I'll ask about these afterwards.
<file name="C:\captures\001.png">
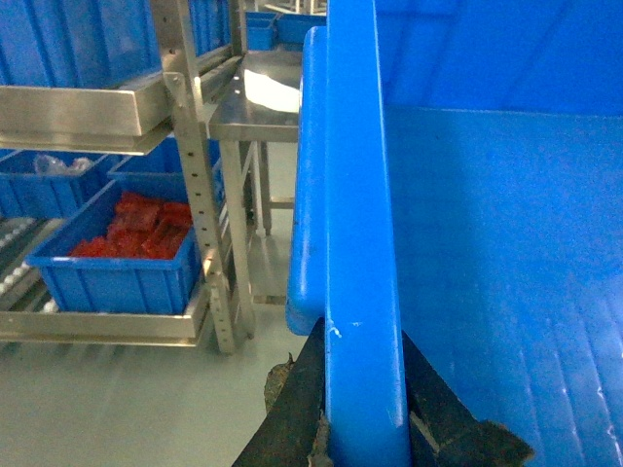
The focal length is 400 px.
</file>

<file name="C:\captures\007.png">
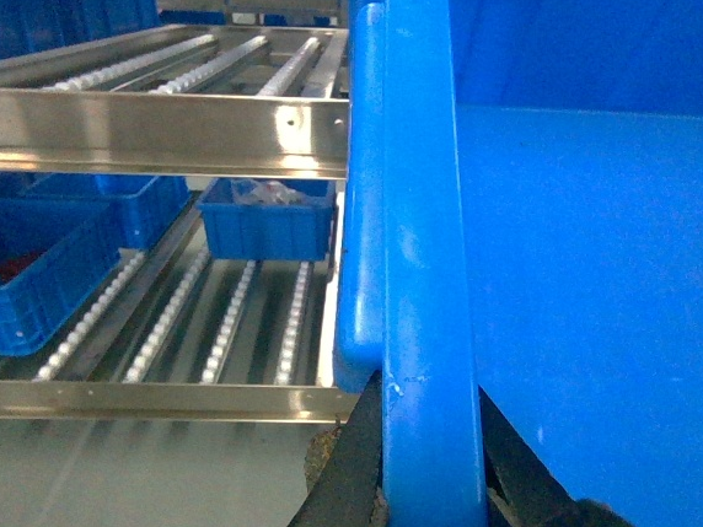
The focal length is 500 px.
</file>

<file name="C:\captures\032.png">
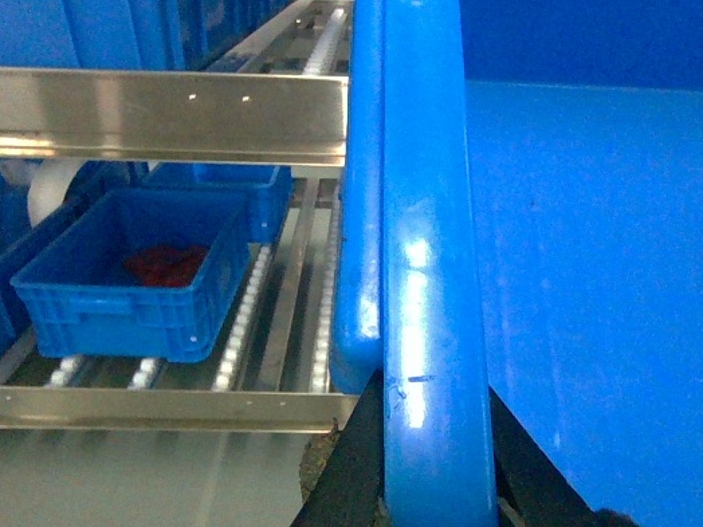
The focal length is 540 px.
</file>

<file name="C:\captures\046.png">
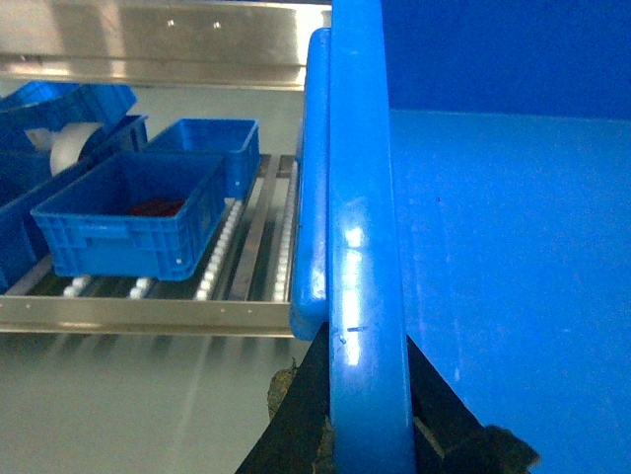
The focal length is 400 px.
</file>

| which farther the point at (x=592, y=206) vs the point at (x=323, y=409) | point at (x=592, y=206) |
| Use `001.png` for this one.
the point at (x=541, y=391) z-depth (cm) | 22 |
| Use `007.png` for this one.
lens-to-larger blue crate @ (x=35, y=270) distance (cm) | 106 |
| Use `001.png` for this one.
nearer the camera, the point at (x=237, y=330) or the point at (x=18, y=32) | point at (x=18, y=32) |
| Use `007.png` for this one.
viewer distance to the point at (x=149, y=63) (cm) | 102 |
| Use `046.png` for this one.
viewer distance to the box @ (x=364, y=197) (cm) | 9 |
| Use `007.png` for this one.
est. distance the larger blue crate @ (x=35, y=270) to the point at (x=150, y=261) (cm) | 40 |
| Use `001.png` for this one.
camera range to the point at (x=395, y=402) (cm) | 7 |
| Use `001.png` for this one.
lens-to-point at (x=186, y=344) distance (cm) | 97 |
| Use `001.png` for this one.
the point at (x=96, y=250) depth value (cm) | 100 |
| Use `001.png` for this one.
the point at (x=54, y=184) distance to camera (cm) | 122 |
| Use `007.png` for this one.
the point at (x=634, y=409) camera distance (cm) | 23 |
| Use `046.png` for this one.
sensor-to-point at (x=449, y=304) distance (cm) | 24 |
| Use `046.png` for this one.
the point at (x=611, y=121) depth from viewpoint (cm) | 29 |
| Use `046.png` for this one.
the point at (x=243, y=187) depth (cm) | 129 |
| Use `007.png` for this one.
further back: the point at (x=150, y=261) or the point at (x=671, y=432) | point at (x=150, y=261) |
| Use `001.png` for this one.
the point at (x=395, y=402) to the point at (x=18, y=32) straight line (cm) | 72 |
